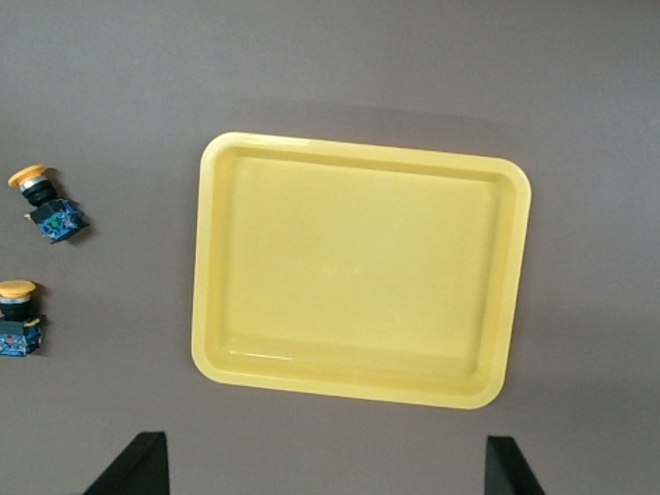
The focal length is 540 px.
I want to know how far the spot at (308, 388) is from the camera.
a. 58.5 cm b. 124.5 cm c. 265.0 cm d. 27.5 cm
a.
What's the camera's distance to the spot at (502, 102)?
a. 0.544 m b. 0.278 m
a.
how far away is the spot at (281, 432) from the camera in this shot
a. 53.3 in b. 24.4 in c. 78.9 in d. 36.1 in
b.
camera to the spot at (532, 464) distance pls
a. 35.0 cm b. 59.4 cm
b.
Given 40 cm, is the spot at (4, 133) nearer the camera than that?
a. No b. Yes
a.
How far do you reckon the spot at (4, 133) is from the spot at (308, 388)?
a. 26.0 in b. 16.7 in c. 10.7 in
b.
